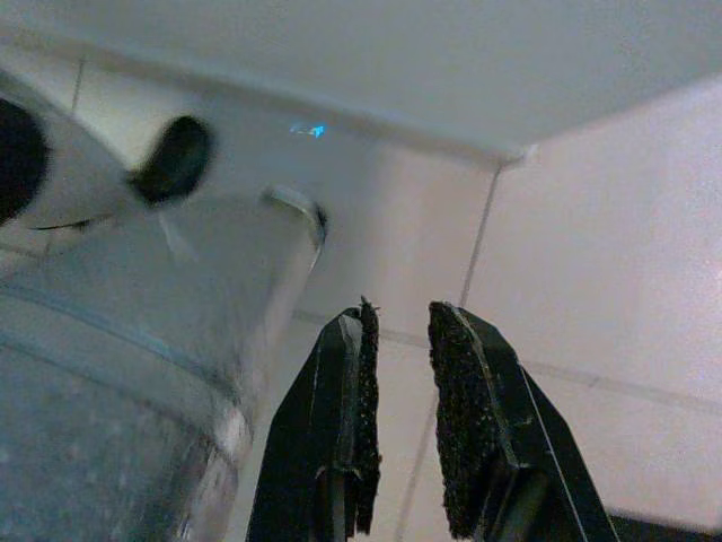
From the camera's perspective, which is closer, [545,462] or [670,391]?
[545,462]

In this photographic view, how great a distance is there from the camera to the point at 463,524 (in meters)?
0.079

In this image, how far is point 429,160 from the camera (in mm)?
627

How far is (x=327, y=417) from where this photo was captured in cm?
7.5

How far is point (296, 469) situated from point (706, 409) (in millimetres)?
848

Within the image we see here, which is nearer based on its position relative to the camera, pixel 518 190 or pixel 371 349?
pixel 371 349

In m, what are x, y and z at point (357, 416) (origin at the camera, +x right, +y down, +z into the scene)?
(-0.001, 0.025, 0.075)

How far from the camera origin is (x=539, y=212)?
2.125 feet

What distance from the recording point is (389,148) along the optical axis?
0.611 meters

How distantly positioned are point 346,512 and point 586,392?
699 mm

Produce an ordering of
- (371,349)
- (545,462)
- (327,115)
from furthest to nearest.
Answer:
1. (327,115)
2. (371,349)
3. (545,462)

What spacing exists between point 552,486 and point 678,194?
0.764 metres

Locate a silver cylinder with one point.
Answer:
(134, 372)

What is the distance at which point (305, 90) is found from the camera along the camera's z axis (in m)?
0.544

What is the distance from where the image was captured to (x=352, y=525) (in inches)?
2.89

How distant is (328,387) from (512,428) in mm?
31

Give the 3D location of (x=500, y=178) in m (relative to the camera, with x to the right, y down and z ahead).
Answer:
(0.195, -0.119, 0.639)

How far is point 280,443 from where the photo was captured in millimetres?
73
